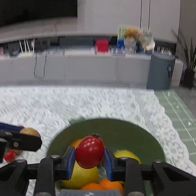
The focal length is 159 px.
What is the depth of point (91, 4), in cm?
145.3
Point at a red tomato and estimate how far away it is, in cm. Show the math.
Location: (90, 151)
Endpoints: (89, 168), (90, 135)
Span in pixels = sqrt((90 - 89)**2 + (168 - 135)**2) = 33 px
Physical span ~ 3.1 cm
Distance from the camera = focal length * physical span / span in pixels = 159 * 3.1 / 33 = 14.9 cm
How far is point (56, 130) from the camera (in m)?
0.421
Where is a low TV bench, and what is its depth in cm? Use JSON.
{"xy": [60, 64], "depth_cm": 161.8}
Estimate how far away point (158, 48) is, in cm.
164.4
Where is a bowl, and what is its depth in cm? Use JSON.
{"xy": [113, 129], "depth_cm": 33.0}
